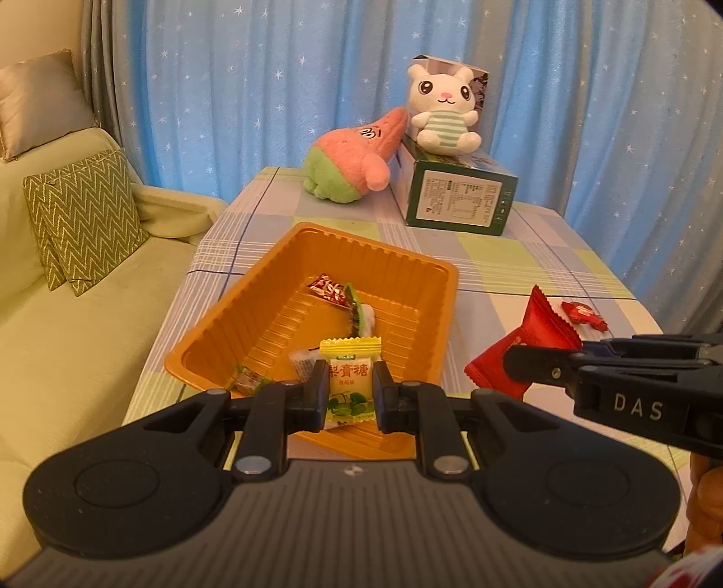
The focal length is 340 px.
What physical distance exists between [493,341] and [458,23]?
0.798 m

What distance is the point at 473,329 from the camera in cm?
41.1

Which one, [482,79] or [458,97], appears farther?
[482,79]

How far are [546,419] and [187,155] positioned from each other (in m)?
1.335

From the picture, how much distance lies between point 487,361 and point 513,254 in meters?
0.452

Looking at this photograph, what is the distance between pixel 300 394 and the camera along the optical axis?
10.2cm

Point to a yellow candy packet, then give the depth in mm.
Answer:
(350, 385), 145 mm

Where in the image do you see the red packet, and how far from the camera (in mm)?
[538,329], 167 mm

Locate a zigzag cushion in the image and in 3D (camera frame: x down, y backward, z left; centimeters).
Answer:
(82, 216), at (-21.2, -77.4, 83.4)

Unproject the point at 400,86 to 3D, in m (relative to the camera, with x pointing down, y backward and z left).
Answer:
(-0.535, -0.784, -0.129)

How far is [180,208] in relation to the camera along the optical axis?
1.027 meters

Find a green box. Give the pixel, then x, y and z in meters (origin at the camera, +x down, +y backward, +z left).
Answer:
(457, 198), at (-0.157, -0.574, -0.189)

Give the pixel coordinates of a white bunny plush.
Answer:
(445, 112)

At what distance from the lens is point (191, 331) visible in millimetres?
271

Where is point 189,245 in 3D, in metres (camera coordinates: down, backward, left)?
(-0.139, -1.071, 0.568)

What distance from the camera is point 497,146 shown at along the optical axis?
2.753 ft

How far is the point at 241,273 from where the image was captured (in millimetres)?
443

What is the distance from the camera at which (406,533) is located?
0.140 ft

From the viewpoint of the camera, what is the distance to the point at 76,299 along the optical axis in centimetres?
77.9

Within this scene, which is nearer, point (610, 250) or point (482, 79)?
point (482, 79)

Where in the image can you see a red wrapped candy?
(583,311)

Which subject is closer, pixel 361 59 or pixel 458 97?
pixel 458 97

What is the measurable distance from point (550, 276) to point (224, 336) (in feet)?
1.760
